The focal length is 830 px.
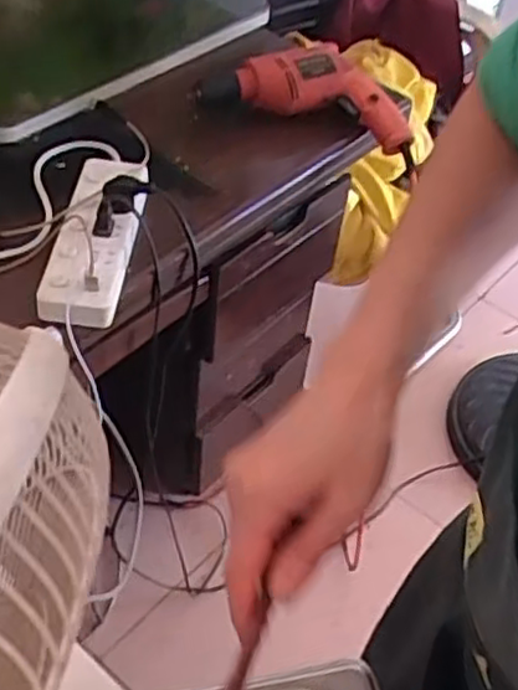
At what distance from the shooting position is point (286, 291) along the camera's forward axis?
1.20 meters

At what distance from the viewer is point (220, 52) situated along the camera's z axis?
110.3cm

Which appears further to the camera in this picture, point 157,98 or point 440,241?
point 157,98

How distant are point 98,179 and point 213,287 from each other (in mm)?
218

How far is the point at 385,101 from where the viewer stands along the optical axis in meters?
1.01

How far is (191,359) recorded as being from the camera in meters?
1.13

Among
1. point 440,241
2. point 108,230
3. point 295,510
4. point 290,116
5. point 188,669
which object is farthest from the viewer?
point 188,669

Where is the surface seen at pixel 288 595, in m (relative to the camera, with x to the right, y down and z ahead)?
(0.013, 0.113, 0.371)

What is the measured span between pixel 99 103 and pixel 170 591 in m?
0.79

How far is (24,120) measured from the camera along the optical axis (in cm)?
96.2

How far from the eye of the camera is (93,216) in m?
0.82

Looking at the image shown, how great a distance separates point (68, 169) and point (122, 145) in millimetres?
77

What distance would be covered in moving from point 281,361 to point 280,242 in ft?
1.24

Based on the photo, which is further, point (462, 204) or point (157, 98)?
point (157, 98)

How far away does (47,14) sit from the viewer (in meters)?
0.93

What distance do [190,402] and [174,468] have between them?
6.72 inches

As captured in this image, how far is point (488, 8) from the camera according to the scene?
7.078ft

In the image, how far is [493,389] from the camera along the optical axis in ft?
5.34

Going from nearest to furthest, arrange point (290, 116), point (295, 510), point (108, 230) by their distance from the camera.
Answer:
point (295, 510) → point (108, 230) → point (290, 116)

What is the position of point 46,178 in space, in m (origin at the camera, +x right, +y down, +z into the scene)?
(-0.234, -0.184, 0.918)

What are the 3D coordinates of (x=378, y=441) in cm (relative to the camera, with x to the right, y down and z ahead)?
(5.5, 4.5, 38.4)

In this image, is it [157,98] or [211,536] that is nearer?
[157,98]

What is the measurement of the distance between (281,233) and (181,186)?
211mm
